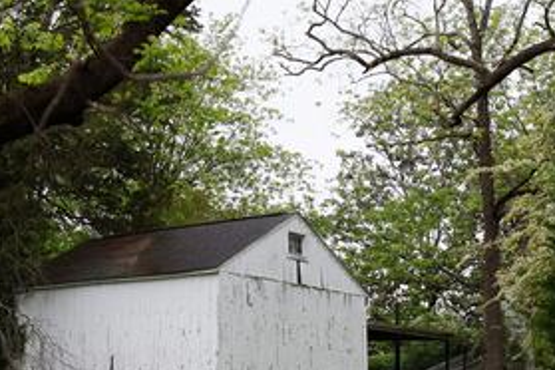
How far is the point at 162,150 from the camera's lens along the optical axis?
36.5 metres

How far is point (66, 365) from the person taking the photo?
94.7ft

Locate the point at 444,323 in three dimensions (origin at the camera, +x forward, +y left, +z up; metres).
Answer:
(43.47, -6.06, -5.01)

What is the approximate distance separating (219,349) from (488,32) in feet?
37.3

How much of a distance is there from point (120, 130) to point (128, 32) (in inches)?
898

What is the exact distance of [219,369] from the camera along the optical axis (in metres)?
27.0

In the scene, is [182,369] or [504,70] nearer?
[504,70]

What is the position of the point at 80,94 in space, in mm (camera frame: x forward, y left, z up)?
(6960, 1164, 535)

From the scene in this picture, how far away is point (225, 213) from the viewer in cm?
4253

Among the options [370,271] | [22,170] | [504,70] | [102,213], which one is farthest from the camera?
[370,271]

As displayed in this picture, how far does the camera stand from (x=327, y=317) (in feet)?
102

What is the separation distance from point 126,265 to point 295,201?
17265 millimetres

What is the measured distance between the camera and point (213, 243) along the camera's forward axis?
29074 mm

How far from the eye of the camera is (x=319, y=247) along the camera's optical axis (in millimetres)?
31198

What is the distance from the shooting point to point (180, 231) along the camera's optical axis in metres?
30.9

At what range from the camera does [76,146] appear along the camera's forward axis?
2850cm

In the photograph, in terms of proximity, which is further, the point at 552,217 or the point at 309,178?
the point at 309,178

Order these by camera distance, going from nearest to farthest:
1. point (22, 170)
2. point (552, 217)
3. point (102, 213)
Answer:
point (552, 217) → point (22, 170) → point (102, 213)

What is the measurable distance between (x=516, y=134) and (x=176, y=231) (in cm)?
1054

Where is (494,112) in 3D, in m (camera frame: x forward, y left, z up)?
(35.63, -6.48, 2.18)

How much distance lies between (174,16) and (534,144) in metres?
18.0

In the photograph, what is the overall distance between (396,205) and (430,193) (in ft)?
4.61
